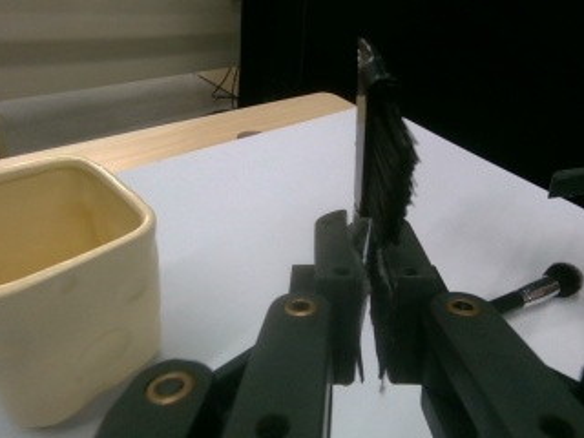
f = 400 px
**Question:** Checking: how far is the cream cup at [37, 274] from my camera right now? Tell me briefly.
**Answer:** The distance from the camera to the cream cup at [37, 274] is 156 millimetres.

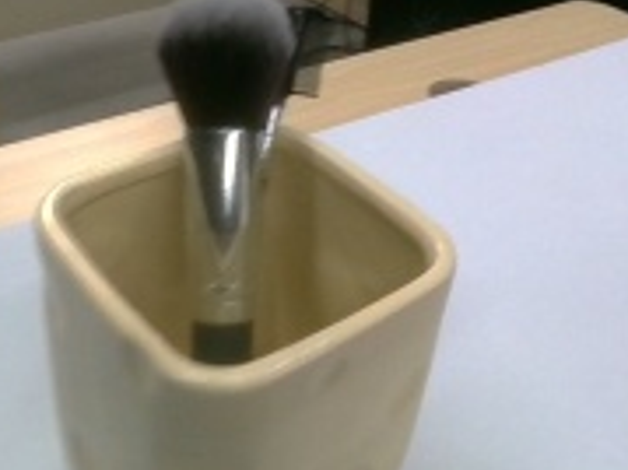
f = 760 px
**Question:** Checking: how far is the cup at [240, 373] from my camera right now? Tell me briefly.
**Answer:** The distance from the camera to the cup at [240, 373] is 145 millimetres.

